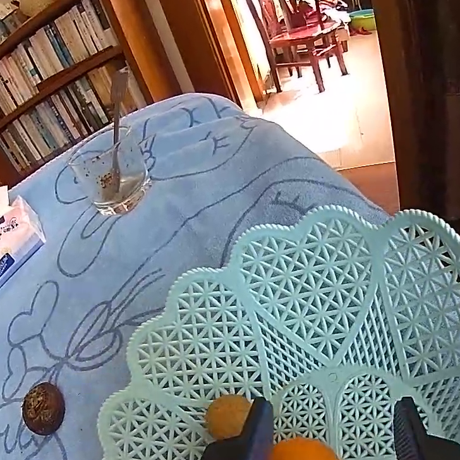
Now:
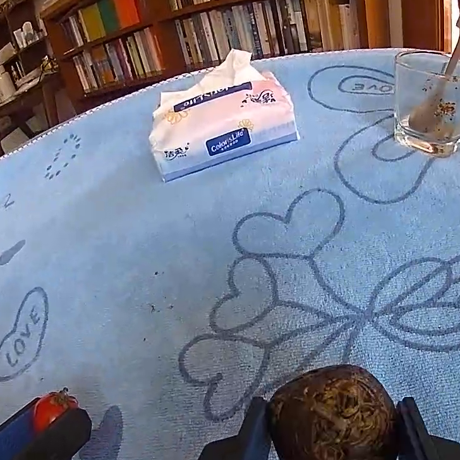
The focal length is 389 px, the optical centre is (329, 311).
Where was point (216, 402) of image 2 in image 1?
[8, 441]
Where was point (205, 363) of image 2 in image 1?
[2, 421]
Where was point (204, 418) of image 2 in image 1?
[5, 453]
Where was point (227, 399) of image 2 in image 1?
[12, 438]
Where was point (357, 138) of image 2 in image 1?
[76, 225]
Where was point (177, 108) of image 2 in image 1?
out of view
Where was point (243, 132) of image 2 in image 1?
[7, 256]
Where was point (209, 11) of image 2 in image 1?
[19, 117]
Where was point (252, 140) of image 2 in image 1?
[15, 259]
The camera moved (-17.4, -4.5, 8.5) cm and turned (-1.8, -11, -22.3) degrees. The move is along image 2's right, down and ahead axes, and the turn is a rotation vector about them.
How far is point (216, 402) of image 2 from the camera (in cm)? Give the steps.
Same point in image 1: (8, 441)
Lens distortion: too large to triangulate
Depth ~ 18.2 cm
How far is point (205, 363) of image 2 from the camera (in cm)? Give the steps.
Same point in image 1: (2, 421)
Lens distortion: too large to triangulate
Depth ~ 19.6 cm
